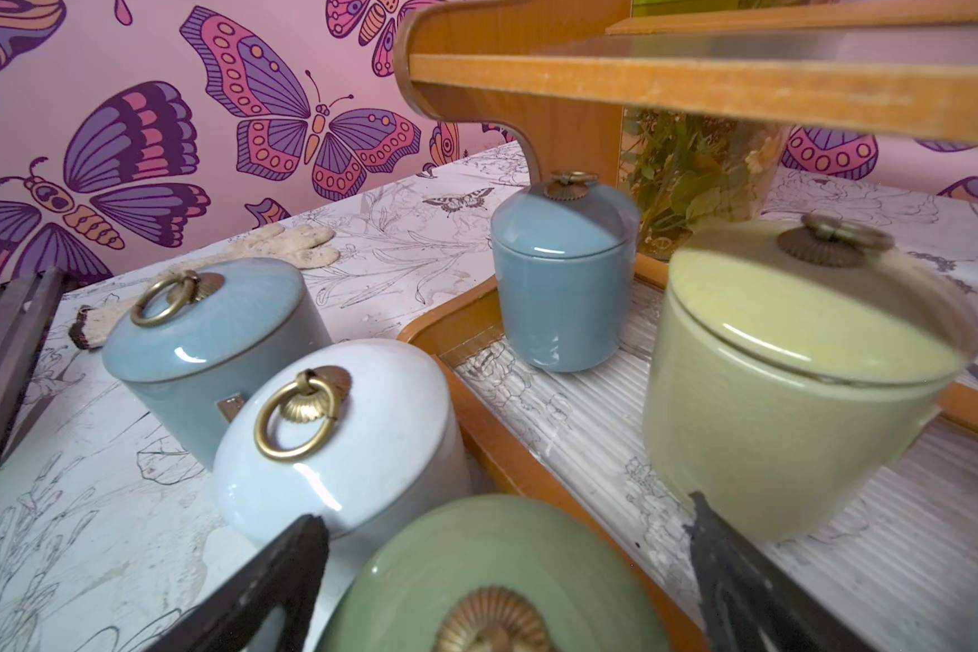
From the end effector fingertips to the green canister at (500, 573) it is 1.5 cm.
